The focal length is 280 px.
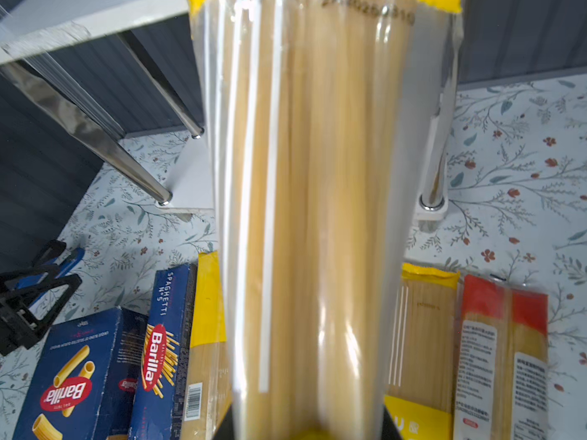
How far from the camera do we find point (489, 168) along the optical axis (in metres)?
0.429

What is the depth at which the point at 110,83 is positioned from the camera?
2.453 feet

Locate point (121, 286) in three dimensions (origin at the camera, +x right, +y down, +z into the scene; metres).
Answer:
(-0.328, 0.120, 0.564)

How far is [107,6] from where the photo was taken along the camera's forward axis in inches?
9.04

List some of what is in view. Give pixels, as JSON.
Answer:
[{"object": "chrome post", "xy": [433, 187]}]

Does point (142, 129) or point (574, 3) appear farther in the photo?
point (142, 129)

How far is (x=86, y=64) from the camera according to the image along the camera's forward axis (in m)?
0.717

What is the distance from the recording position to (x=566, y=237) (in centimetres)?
34.6

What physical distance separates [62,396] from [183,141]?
536mm

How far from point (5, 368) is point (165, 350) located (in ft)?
1.265

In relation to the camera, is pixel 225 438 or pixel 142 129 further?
pixel 142 129

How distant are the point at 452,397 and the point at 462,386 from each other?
0.050ft

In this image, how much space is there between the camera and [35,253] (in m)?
0.716

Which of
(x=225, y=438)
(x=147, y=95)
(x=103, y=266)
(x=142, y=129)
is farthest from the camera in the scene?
(x=142, y=129)

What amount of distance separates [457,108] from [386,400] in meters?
0.472

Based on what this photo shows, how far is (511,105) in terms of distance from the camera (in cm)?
47.0

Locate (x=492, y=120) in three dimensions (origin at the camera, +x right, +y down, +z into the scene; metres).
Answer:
(0.344, -0.161, 0.469)

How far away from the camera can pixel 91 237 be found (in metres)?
0.669
